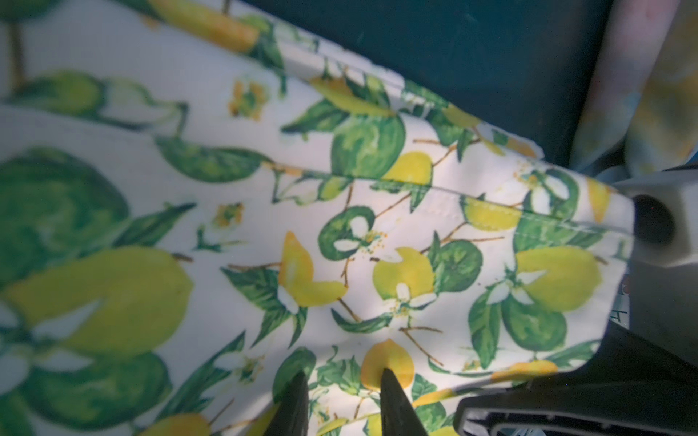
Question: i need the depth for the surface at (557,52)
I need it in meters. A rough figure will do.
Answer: It's roughly 0.11m from the lens.

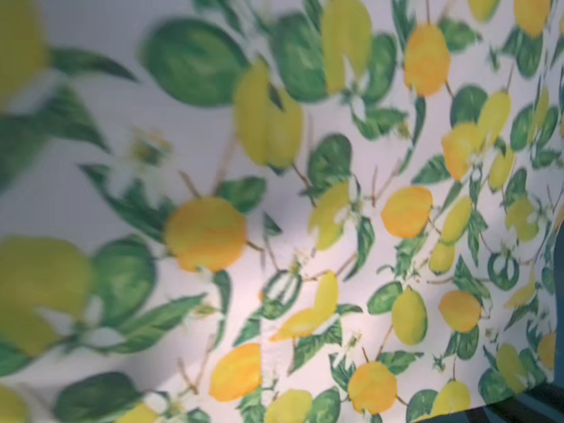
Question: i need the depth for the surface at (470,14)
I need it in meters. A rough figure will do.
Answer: It's roughly 0.12m from the lens.

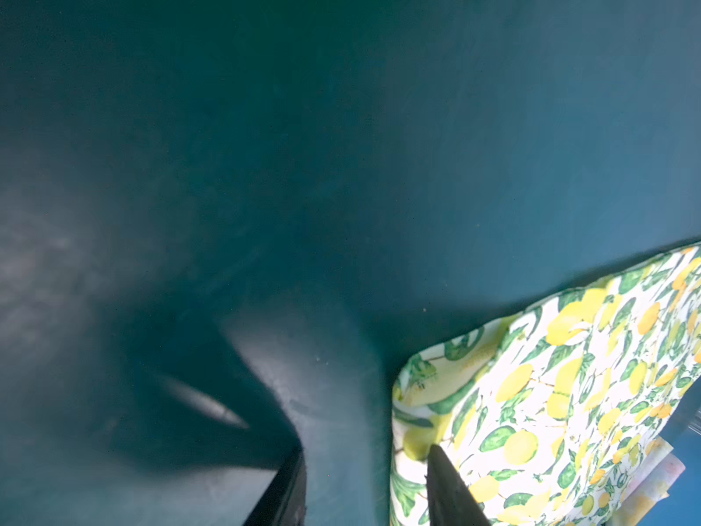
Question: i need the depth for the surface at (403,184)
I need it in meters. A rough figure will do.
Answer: It's roughly 0.07m from the lens.

